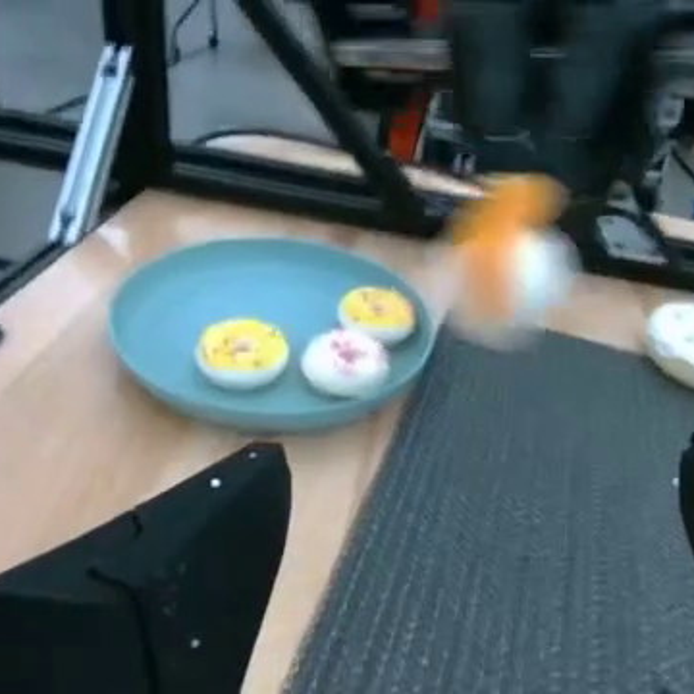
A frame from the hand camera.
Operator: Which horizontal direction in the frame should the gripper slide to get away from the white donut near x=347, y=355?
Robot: right
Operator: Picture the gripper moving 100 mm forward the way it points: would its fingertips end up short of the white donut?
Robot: yes
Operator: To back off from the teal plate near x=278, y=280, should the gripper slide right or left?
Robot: right
